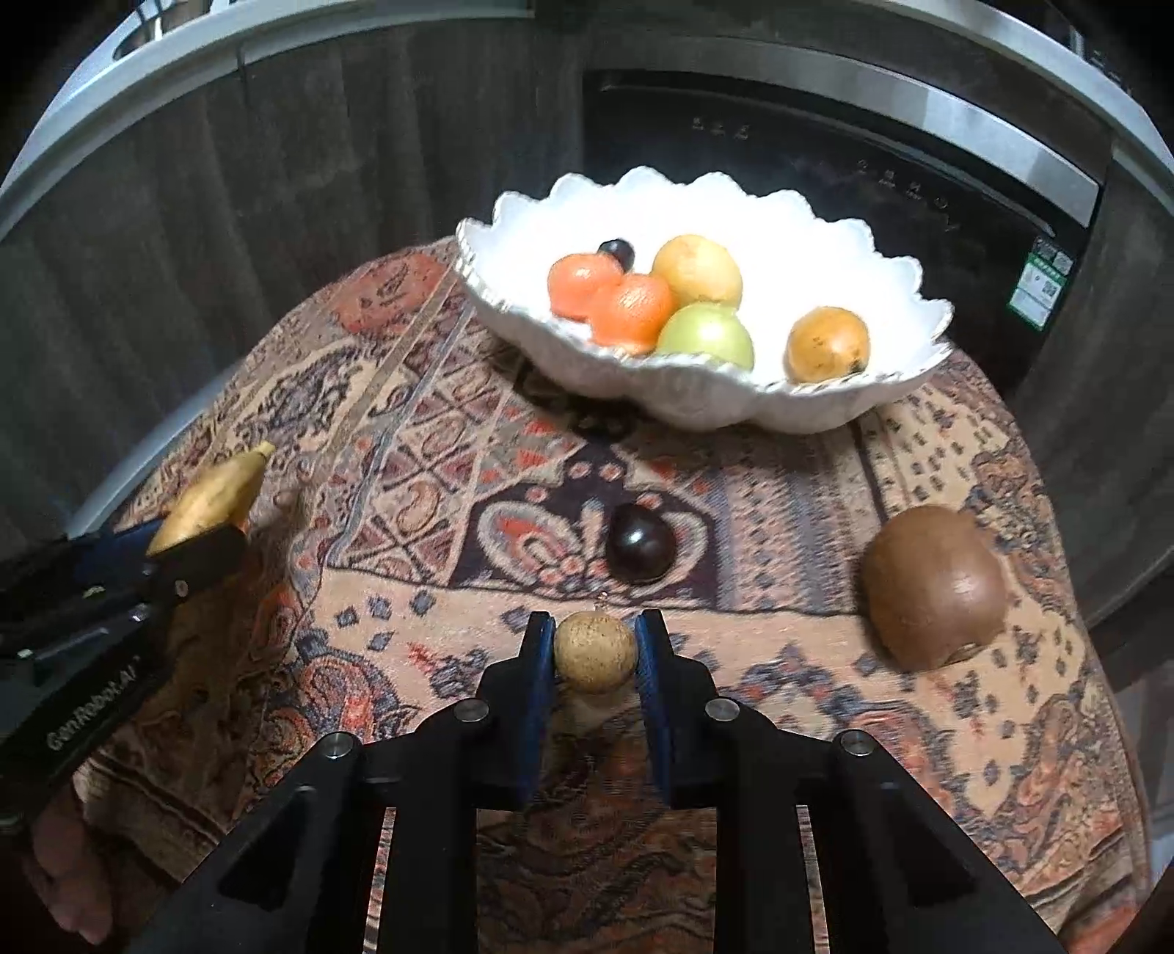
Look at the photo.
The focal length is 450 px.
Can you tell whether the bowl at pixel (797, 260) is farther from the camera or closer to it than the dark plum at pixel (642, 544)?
farther
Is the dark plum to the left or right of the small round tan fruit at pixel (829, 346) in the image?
left
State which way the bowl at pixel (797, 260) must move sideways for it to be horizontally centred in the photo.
left
